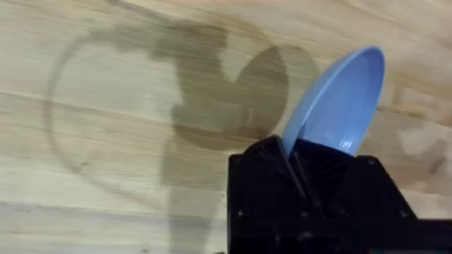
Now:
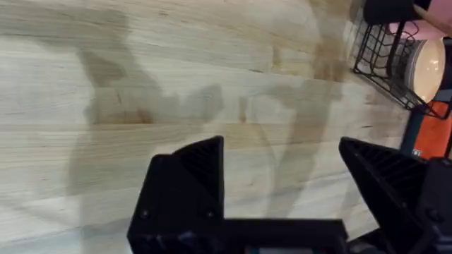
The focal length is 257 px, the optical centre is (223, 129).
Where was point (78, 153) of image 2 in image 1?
[207, 154]
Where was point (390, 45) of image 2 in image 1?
out of view
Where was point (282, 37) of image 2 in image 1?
[407, 78]
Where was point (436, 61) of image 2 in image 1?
out of view
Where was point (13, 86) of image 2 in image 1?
[177, 94]
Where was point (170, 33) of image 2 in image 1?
[299, 64]
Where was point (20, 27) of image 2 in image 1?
[192, 52]
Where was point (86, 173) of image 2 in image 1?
[208, 172]
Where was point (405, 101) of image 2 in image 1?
out of view
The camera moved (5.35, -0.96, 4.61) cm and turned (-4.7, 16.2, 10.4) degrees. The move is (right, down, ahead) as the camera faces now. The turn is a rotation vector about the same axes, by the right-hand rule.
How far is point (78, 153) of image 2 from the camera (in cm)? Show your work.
Match in image 1: (207, 154)
Lens distortion: small
Corrected for the turn = (207, 154) rotated by (4.7, -16.2, -10.4) degrees = (135, 143)
Parallax in x = 135 - 78 = 57 px
Pixels from centre = 135 - 223 = -88 px
Depth = (focal length * move right - pixels from centre * move ahead) / parallax = (257 * 5.35 - (-88) * 4.61) / 57 = (1374.95 - (-405.68)) / 57 = 1780.63 / 57 = 31.2 cm
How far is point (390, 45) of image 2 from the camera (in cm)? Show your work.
Match in image 1: out of view, so can't triangulate
Depth: about 65.1 cm
